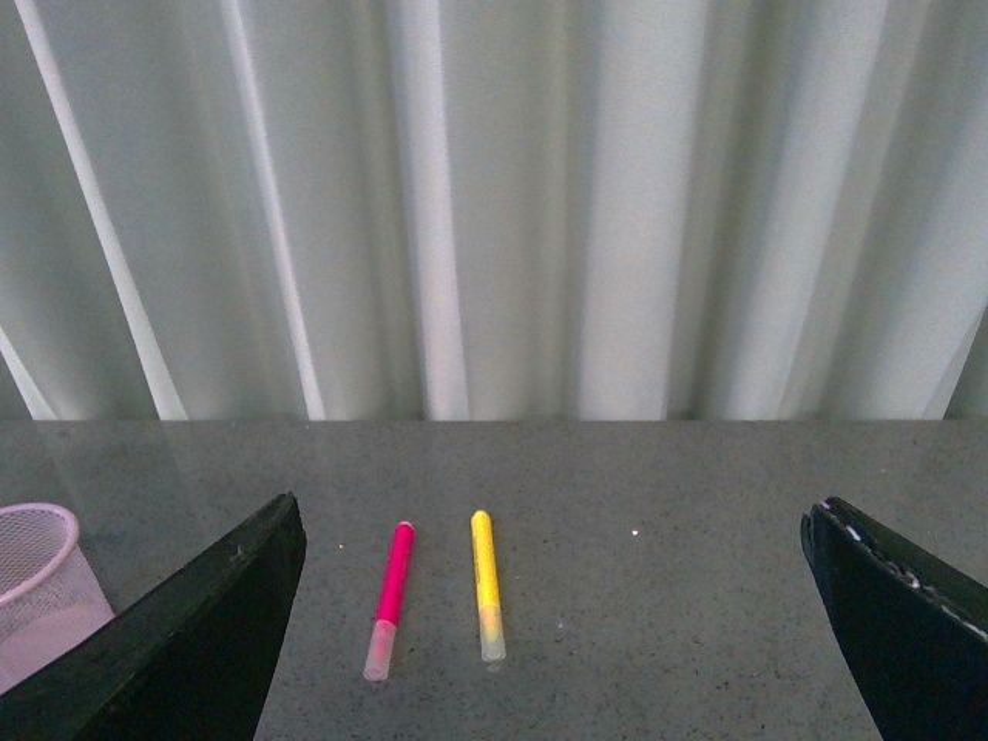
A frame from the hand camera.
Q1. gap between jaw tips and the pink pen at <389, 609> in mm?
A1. 361

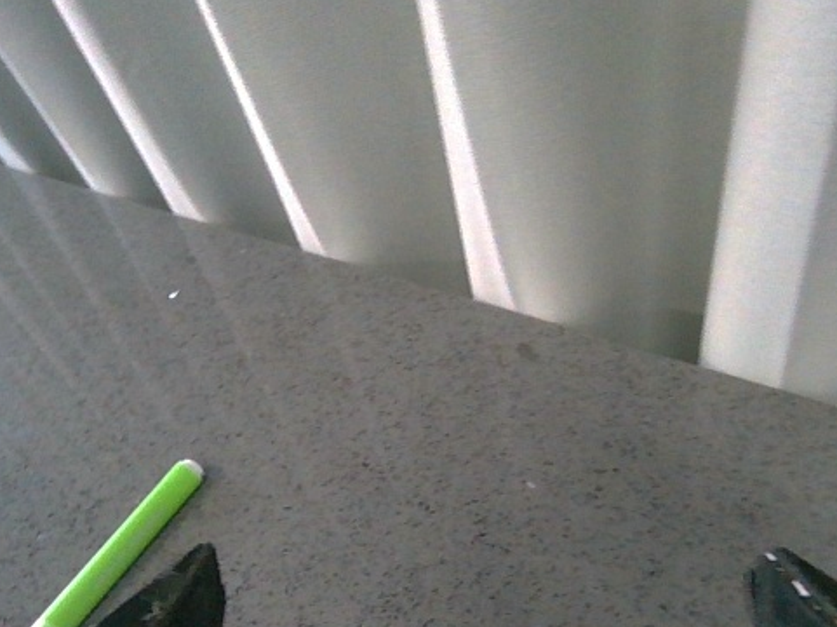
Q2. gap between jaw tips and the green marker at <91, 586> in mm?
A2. 284

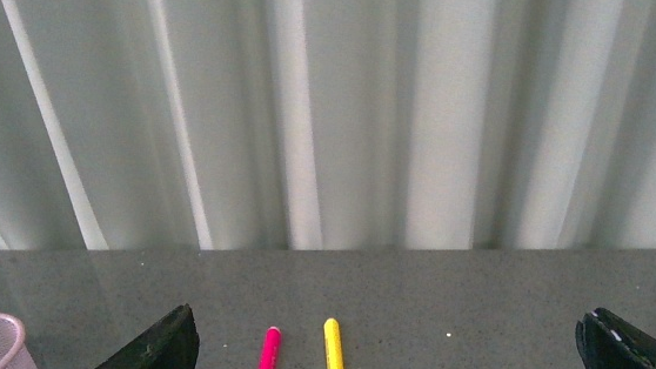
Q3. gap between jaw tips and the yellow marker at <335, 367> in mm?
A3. 371

